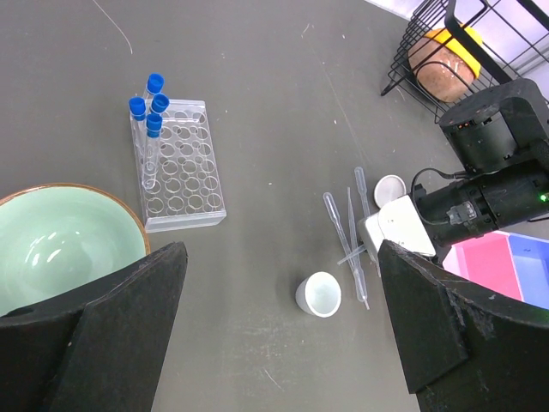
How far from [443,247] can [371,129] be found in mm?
252

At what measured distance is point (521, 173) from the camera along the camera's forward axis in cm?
27.9

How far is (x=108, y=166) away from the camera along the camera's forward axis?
335 mm

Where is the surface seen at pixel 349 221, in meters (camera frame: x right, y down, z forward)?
(0.094, 0.020, 0.447)

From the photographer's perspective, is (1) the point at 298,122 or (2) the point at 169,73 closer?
(2) the point at 169,73

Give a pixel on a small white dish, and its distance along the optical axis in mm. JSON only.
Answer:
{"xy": [319, 294], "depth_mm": 371}

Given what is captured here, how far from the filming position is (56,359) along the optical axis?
65 millimetres

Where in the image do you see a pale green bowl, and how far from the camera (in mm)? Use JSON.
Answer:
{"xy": [60, 245], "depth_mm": 277}

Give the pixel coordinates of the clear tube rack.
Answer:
(176, 164)

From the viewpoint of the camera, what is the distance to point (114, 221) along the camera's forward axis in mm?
275

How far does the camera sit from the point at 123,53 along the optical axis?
15.05 inches

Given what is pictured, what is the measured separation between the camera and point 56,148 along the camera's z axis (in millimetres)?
319

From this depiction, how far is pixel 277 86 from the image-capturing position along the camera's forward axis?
1.542ft

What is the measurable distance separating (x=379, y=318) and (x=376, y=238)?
0.19 meters

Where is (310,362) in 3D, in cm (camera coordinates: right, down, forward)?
(3.4, 16.9, 36.2)

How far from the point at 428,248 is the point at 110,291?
10.17 inches

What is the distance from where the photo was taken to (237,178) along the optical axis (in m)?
0.40

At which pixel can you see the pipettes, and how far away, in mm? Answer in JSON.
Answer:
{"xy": [352, 233], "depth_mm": 443}

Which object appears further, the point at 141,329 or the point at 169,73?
the point at 169,73

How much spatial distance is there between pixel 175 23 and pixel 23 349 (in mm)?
462

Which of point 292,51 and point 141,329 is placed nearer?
point 141,329
